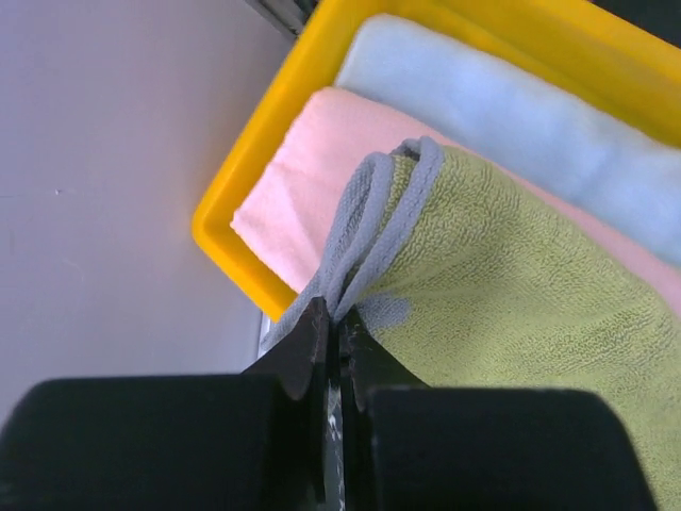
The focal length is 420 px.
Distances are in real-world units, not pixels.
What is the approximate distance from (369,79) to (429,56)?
0.131 ft

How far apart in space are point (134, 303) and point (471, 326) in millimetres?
213

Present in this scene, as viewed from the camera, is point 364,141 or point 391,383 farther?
point 364,141

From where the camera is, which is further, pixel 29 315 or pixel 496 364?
pixel 29 315

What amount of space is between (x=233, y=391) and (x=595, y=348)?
0.175 metres

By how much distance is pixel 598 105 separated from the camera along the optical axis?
23.5 cm

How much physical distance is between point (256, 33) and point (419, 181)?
27.2cm

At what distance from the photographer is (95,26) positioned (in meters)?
0.214

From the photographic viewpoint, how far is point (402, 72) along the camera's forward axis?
0.266m

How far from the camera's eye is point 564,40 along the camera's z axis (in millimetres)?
216

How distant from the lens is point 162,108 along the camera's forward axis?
26.2cm

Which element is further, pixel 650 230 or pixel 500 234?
pixel 650 230

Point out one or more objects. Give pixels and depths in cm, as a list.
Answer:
- pink towel (298, 181): 26.6 cm
- light blue towel (501, 97): 24.6 cm
- yellow-green towel (512, 287): 15.7 cm
- yellow tray (229, 240): 30.1 cm

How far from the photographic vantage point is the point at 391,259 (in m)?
0.130

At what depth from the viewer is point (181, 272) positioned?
0.300 m

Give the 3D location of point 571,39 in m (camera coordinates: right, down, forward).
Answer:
(0.119, -0.113, 0.212)

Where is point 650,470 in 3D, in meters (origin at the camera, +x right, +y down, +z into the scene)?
(0.136, 0.093, 0.181)

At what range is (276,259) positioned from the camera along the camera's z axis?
273 millimetres
